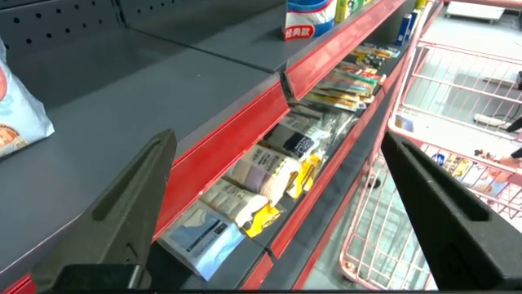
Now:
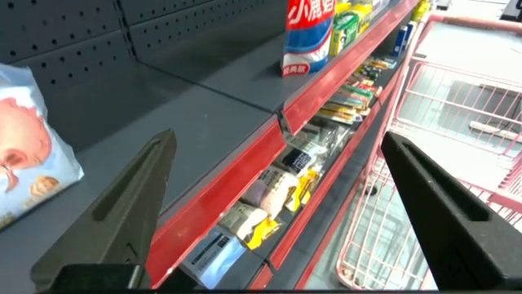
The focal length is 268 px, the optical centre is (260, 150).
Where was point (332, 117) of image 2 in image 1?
[334, 104]
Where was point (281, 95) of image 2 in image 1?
[283, 57]
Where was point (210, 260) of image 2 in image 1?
[206, 247]
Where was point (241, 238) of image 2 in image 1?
[240, 224]
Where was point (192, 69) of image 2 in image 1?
[186, 34]
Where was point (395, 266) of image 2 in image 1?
[401, 259]
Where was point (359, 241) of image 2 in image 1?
[362, 233]
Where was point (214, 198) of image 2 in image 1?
[207, 158]
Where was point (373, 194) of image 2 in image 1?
[376, 187]
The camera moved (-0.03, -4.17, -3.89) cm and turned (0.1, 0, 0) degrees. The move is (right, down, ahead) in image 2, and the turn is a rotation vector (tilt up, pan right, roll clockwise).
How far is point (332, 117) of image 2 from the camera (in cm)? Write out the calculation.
In image 1: (334, 104)
Lens distortion: small
With the camera's turn undone = (334, 104) rotated by (-0.1, 0, 0) degrees = (334, 104)
Disparity in y = 104 − 117 = -13 px
Pixels from centre = 104 − 150 = -46 px
Depth = (focal length × move down − pixels from centre × move ahead) / disparity = (268 × (-4.17) − (-46) × (-3.89)) / (-13) = (-1117.56 − 178.94) / (-13) = -1296.5 / (-13) = 99.7 cm
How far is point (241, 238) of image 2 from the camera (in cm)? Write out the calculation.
In image 1: (240, 224)
Lens distortion: small
With the camera's turn undone = (240, 224) rotated by (-0.1, 0, 0) degrees = (240, 225)
Disparity in y = 225 − 238 = -13 px
Pixels from centre = 225 − 150 = 75 px
Depth = (focal length × move down − pixels from centre × move ahead) / disparity = (268 × (-4.17) − 75 × (-3.89)) / (-13) = (-1117.56 − (-291.75)) / (-13) = -825.81 / (-13) = 63.5 cm
